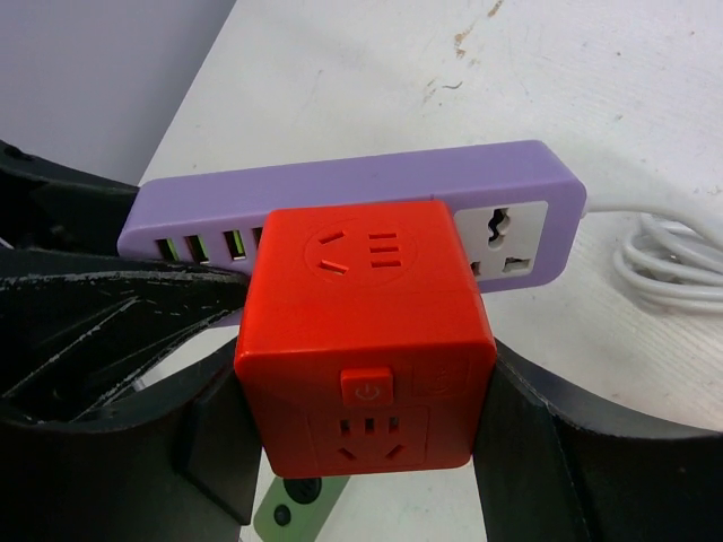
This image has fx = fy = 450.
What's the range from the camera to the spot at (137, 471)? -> 0.060 metres
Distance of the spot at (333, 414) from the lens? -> 0.107 metres
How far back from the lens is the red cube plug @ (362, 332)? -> 0.098 metres
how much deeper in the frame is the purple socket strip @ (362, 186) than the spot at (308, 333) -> 0.045 metres
